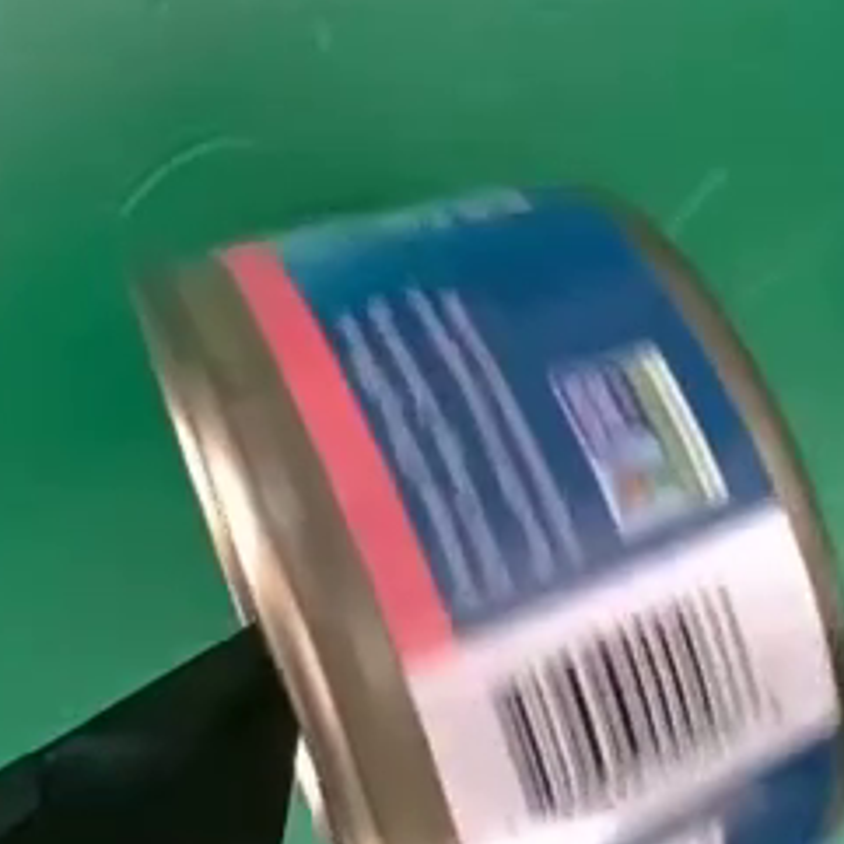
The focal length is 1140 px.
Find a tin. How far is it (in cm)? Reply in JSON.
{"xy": [527, 558], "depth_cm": 8.6}
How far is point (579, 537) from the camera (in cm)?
8.7
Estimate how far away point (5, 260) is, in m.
0.14
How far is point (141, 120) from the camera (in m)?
0.14
